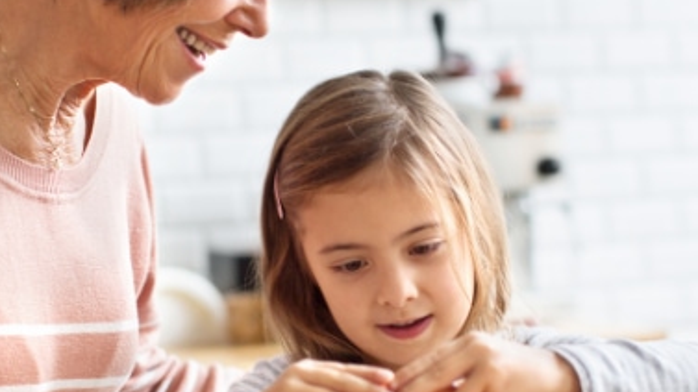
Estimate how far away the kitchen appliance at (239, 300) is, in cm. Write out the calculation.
Opposite edges: (231, 247), (244, 344)
Real size ≈ 21.7 cm
Size in the image = √((244 - 231)² + (344 - 247)²) = 98 px
Focal length ≈ 1700 px
Distance = focal length × real size / size in the image = 1700 × 21.7 / 98 = 376.4 cm
